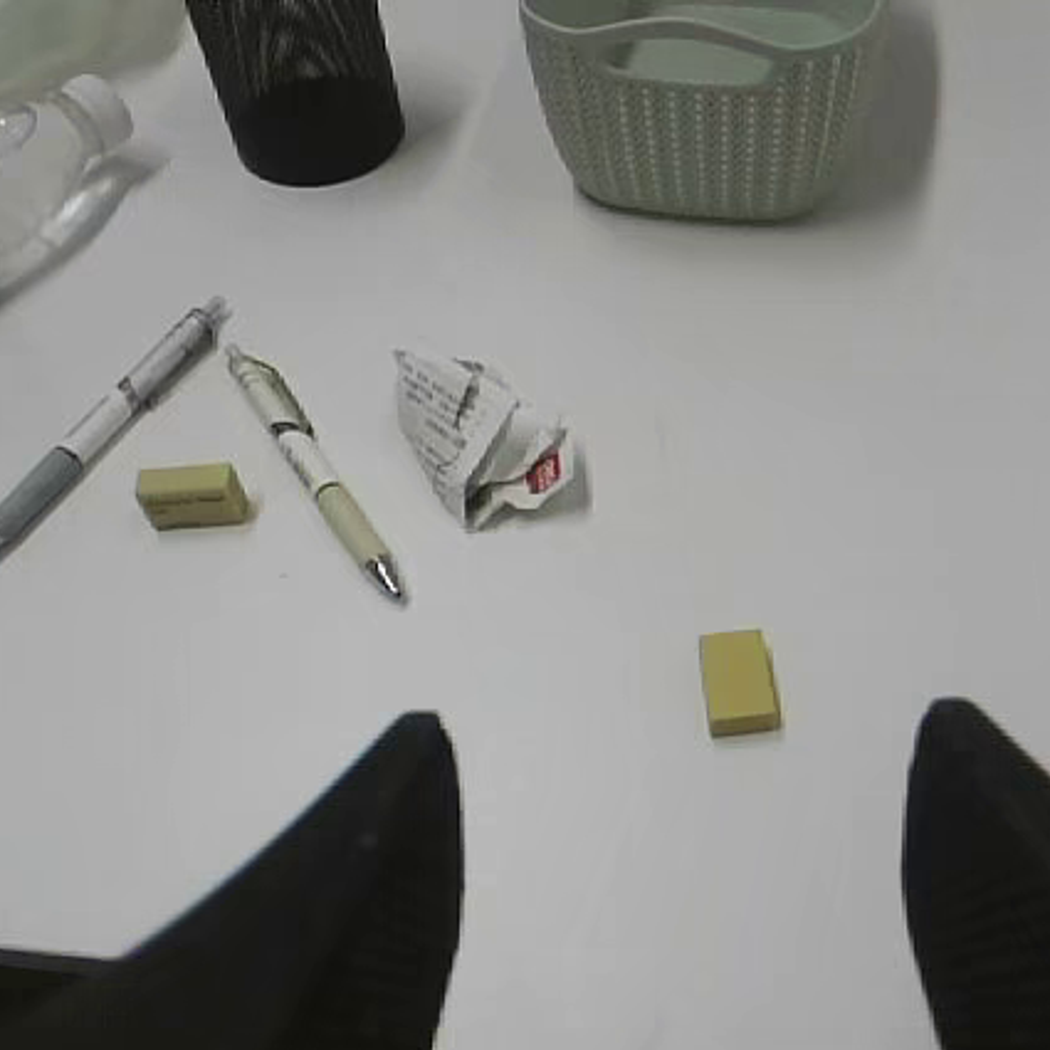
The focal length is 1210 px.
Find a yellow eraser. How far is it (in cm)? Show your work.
Pixel: (735, 660)
Edges: (732, 634), (746, 732)
Span in the image = sqrt((746 - 732)**2 + (732 - 634)**2) = 99 px
Real span ~ 3.2 cm
Distance from the camera = focal length * real span / span in the image = 1210 * 3.2 / 99 = 39.1 cm
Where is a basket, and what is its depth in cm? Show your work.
Pixel: (707, 109)
Edges: (544, 111), (863, 111)
Span in the image = 863 - 544 = 319 px
Real span ~ 13.1 cm
Distance from the camera = focal length * real span / span in the image = 1210 * 13.1 / 319 = 49.7 cm
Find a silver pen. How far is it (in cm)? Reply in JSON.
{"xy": [191, 339], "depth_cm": 48.2}
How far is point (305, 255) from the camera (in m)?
0.523
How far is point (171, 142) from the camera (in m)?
0.575
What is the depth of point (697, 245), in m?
0.523
